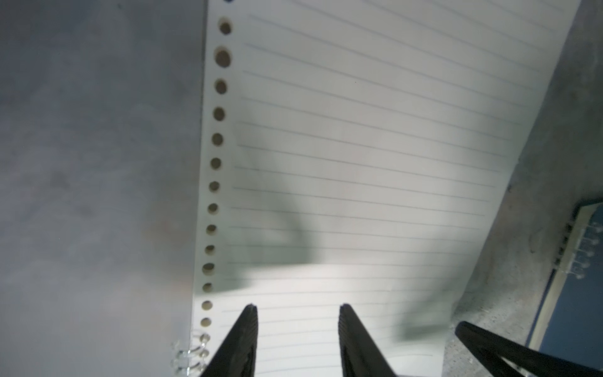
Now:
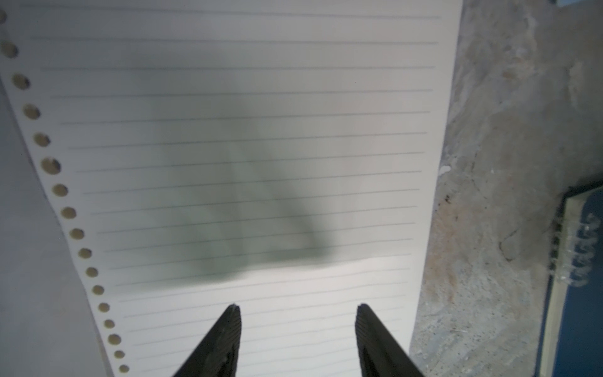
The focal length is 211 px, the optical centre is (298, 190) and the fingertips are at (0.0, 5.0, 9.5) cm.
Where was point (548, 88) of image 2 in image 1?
[591, 116]
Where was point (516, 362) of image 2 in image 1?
[512, 345]
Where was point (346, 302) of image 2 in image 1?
[417, 278]
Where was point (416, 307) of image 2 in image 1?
[463, 290]
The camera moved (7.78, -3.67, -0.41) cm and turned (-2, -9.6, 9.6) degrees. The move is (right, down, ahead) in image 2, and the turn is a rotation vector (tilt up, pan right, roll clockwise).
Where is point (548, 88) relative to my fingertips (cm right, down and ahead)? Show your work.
Same point in image 1: (591, 116)
Lens distortion: small
With the camera's turn undone = (591, 116) rotated by (2, 9.6, -9.6) degrees = (710, 14)
Shift in x = 710 − 548 = 162 px
Pixels from centre = 710 − 298 = 412 px
Depth = (focal length × move right − pixels from centre × move ahead) ÷ shift = (211 × 7.78 − 412 × (-0.41)) ÷ 162 = (1641.58 − (-168.92)) ÷ 162 = 1810.5 ÷ 162 = 11.2 cm
Right of the camera ≈ 13.3 cm
Down from the camera ≈ -5.1 cm
Offset = (right, down, depth) − fingertips = (13.3, -5.1, 11.2) − (0.0, 5.0, 9.5) = (13.3, -10.1, 1.7) cm
Between the fingers? no
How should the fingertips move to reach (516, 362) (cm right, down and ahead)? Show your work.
Same point in image 1: (512, 345)
Lens distortion: small
With the camera's turn undone = (512, 345) rotated by (2, 9.6, -9.6) degrees = (622, 320)
Shift in x = 622 − 516 = 106 px
Pixels from centre = 622 − 298 = 324 px
Depth = (focal length × move right − pixels from centre × move ahead) ÷ shift = (211 × 7.78 − 324 × (-0.41)) ÷ 106 = (1641.58 − (-132.84)) ÷ 106 = 1774.42 ÷ 106 = 16.7 cm
Right of the camera ≈ 17.4 cm
Down from the camera ≈ 12.7 cm
Offset = (right, down, depth) − fingertips = (17.4, 12.7, 16.7) − (0.0, 5.0, 9.5) = (17.4, 7.7, 7.2) cm
Between the fingers? no
